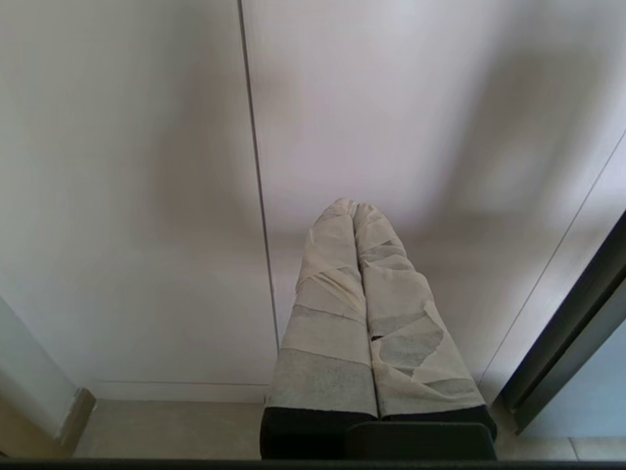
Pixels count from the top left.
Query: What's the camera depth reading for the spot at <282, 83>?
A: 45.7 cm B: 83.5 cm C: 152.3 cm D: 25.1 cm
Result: A
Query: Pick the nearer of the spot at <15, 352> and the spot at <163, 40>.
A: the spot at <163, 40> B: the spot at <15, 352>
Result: A
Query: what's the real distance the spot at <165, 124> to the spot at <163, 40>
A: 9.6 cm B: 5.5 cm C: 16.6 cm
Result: A
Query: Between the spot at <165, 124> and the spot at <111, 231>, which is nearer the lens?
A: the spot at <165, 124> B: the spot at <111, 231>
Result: A
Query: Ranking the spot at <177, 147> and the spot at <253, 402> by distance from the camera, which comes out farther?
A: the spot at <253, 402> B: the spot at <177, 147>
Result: A
